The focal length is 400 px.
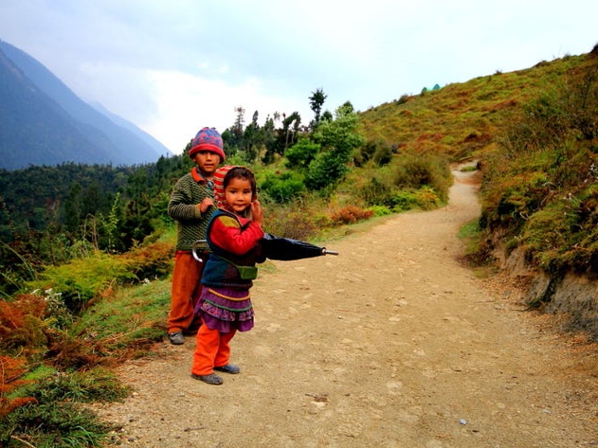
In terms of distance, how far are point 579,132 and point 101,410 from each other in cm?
827

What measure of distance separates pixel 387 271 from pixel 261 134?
39307 mm

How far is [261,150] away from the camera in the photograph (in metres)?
42.5

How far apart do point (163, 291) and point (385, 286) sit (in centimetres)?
347

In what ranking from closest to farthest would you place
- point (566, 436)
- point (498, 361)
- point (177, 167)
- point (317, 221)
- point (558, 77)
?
1. point (566, 436)
2. point (498, 361)
3. point (558, 77)
4. point (317, 221)
5. point (177, 167)

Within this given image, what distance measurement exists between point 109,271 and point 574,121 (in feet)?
27.4

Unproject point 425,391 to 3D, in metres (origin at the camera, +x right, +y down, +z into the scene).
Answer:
(1.06, 1.40, 3.38)

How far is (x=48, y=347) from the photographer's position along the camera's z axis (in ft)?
11.3

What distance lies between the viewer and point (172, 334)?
12.2 feet

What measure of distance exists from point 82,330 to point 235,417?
210cm

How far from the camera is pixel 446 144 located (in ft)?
96.3

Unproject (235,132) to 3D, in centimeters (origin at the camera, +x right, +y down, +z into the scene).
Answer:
(-822, -1187, 5217)

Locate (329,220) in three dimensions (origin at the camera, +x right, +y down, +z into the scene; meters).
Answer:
(0.87, -0.11, 11.73)

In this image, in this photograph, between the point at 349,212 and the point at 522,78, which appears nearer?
the point at 349,212

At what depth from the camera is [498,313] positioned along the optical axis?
212 inches

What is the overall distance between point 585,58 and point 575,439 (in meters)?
32.2

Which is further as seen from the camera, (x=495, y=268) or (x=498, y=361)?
(x=495, y=268)

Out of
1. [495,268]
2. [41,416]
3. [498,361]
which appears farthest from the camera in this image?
[495,268]

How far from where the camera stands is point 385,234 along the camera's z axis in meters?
10.3

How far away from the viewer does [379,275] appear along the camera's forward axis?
285 inches

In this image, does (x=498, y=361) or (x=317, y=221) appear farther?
(x=317, y=221)

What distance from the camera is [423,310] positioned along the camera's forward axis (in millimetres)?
5569

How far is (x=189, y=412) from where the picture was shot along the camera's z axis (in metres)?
2.60
